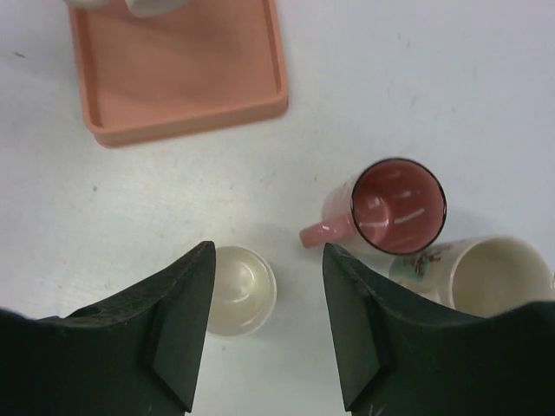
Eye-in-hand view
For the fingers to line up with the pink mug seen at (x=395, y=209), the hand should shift 13.9 centimeters right.
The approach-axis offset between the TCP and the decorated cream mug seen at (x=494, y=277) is 7.9 centimeters.
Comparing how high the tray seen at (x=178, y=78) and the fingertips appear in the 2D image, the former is higher.
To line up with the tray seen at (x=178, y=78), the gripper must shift left.
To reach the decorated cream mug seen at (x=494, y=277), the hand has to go right.
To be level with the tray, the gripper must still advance 28.9 centimeters.
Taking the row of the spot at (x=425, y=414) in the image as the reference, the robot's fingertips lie above it.
